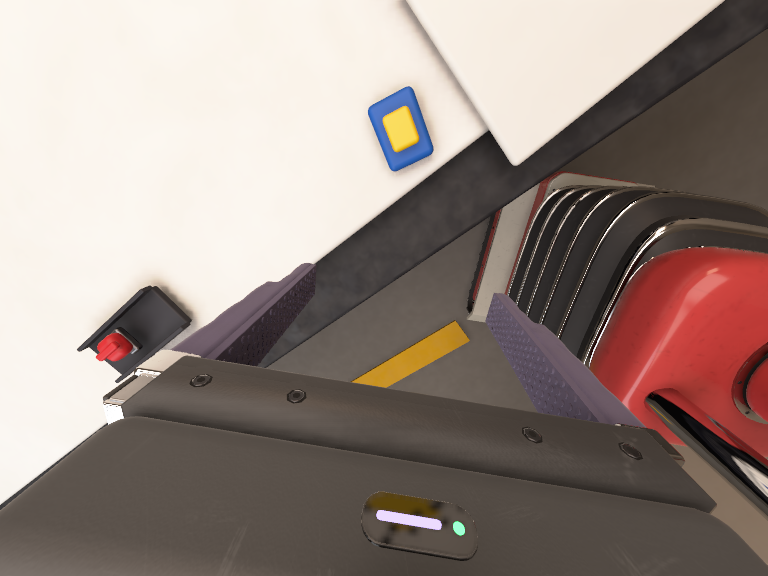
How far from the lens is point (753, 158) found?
40.16 inches

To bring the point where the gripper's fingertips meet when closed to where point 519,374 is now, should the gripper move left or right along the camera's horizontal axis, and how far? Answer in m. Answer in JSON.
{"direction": "right", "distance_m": 0.057}

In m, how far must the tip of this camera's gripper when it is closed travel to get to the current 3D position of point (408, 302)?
1.110

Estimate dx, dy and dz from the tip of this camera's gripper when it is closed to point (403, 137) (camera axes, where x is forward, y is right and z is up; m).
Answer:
(0.186, 0.014, 0.214)

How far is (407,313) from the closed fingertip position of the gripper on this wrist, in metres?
1.134

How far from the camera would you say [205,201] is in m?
0.470

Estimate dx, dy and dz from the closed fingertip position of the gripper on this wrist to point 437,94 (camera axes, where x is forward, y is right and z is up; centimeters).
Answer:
(18.7, 6.2, 27.6)

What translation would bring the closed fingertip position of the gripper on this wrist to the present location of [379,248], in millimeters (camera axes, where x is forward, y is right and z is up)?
(311, -22, 77)

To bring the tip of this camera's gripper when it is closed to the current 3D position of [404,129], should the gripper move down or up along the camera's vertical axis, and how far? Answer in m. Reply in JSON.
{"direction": "up", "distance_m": 0.224}

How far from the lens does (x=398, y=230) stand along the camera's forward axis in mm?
505

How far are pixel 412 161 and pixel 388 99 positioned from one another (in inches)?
3.37

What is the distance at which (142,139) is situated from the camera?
443 mm

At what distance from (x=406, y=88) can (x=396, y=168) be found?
0.330 feet

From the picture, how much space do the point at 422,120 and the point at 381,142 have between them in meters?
0.064

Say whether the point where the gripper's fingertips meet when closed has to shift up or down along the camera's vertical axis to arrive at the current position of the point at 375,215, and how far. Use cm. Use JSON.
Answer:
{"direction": "up", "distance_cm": 12.3}

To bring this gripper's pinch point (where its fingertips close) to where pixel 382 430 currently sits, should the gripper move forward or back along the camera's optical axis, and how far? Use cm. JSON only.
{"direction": "back", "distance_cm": 14.4}

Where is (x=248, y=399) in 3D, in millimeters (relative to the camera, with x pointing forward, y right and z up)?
(67, -32, -26)

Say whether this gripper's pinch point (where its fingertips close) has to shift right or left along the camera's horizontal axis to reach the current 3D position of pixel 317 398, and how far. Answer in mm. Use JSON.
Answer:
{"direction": "left", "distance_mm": 30}

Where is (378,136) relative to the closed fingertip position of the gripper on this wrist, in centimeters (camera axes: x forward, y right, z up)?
(19.8, -2.1, 22.2)

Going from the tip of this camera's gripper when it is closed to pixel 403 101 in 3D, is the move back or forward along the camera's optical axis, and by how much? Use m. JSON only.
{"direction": "forward", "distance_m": 0.178}
